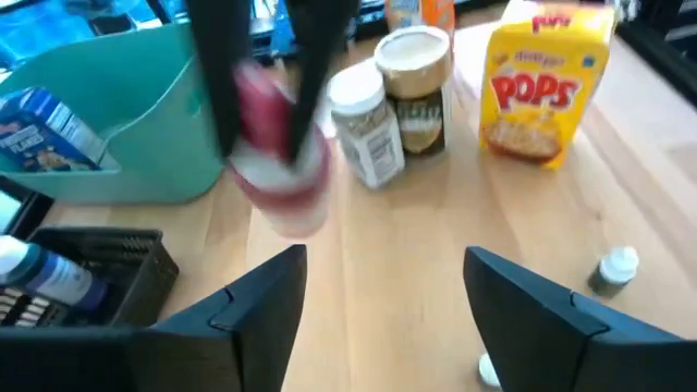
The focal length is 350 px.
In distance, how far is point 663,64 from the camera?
34.9cm

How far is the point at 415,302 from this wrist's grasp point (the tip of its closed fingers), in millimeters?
173

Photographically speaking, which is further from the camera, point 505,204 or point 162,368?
point 505,204

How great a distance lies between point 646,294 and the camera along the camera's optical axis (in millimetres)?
234

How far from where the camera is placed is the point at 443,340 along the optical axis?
247mm

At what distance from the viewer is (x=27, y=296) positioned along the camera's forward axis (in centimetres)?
32.7

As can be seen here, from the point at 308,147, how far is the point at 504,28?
215mm

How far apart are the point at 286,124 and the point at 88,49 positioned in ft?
1.664

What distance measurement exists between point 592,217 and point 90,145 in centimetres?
51.4

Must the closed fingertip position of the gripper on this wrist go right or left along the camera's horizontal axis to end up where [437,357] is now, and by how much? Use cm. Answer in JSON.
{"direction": "right", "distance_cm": 4.9}

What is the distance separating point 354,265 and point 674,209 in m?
0.249

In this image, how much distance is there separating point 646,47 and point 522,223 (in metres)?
0.262

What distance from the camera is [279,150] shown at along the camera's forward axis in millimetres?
90

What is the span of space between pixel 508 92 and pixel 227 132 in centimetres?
25.3

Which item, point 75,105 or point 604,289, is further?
point 75,105

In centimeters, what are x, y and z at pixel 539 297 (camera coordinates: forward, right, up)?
(7.1, 3.8, -2.0)

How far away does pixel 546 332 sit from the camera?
2.65 inches

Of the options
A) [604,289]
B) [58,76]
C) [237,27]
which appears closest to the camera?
[237,27]

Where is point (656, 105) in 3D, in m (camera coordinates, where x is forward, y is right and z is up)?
(0.325, 0.283, 0.088)

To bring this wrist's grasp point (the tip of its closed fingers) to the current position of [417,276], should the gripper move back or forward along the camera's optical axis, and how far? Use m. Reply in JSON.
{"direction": "forward", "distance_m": 0.171}

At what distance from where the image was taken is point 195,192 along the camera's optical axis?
384 mm

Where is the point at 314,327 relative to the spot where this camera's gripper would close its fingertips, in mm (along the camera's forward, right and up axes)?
(166, -39, -81)

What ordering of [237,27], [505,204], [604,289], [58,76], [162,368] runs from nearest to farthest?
[162,368]
[237,27]
[604,289]
[505,204]
[58,76]

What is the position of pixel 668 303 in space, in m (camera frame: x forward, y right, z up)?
(0.228, 0.207, -0.068)

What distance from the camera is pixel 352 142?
29.1 cm

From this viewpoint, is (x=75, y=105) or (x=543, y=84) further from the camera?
(x=75, y=105)

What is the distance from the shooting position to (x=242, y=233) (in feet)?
1.147
